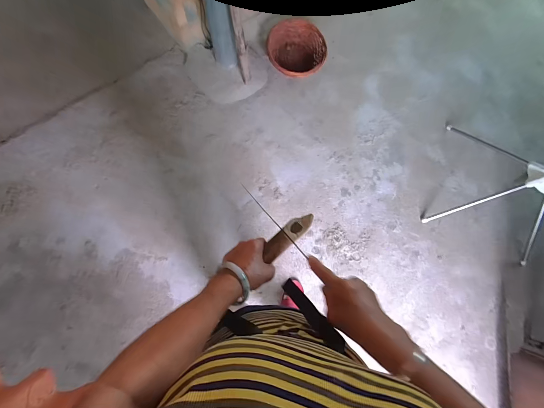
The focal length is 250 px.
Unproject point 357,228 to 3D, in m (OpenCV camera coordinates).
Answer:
(0.457, 0.134, 1.356)

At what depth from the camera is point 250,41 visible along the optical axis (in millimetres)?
1332

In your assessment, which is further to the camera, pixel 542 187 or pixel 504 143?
pixel 504 143

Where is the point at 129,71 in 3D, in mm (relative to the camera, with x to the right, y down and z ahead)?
(-852, -797, 1522)

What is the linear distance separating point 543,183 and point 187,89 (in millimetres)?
1714

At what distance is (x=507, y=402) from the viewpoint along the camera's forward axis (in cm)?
122.4

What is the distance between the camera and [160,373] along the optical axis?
0.911 ft

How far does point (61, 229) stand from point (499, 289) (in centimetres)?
227.7

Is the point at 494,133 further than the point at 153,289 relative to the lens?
Yes

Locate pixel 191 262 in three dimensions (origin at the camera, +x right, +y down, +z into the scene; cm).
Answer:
(-40.8, 29.5, 128.7)

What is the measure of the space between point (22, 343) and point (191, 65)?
154.6cm

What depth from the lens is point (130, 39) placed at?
1479 millimetres

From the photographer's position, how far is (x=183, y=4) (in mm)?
1084

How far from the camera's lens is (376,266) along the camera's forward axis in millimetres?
1334

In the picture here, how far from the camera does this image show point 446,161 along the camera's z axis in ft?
4.69

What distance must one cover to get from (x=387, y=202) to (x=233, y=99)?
0.99 meters

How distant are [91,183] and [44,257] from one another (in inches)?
16.01

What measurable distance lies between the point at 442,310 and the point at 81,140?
6.781ft

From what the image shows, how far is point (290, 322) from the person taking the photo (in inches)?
14.86

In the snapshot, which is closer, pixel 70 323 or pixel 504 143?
pixel 70 323

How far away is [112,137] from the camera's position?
1.30 m
